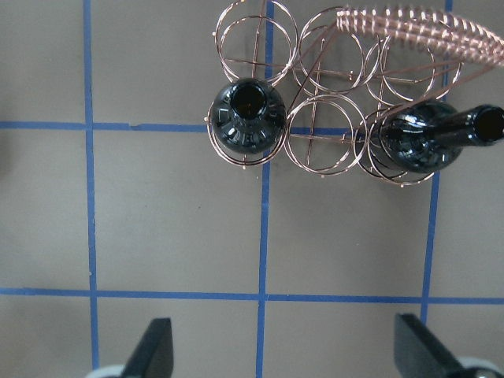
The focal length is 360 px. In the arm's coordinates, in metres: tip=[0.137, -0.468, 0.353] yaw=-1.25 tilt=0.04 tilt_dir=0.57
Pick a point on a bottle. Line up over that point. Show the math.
Bottle: pixel (247, 121)
Going straight down, the gripper lands at: (265, 215)
Gap right in the picture ≈ -0.016 m
Gap up in the picture ≈ 0.100 m
Picture right, in the arm's axes = (cos(yaw), sin(yaw)) = (cos(-1.25), sin(-1.25)) = (0.315, -0.949)
Picture up, in the arm's axes = (-sin(yaw), cos(yaw)) = (0.949, 0.315)
Move = gap right × picture right + gap up × picture up = -0.016 × (0.315, -0.949) + 0.100 × (0.949, 0.315) = (0.090, 0.047) m
New position = tip + move = (0.137, -0.468) + (0.090, 0.047) = (0.227, -0.421) m
Distance to move = √(0.090² + 0.047²) = 0.102 m
Lined up before the move (within 0.02 m)? 0.102 ≥ 0.02, so no
